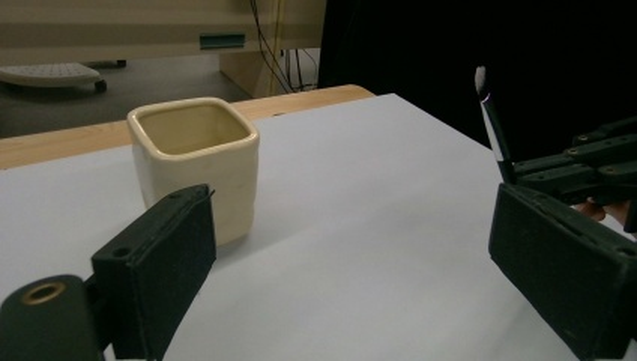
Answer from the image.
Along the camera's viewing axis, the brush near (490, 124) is 0.18 m out.
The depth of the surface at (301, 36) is 1.67 m.
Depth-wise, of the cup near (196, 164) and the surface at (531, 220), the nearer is the surface at (531, 220).
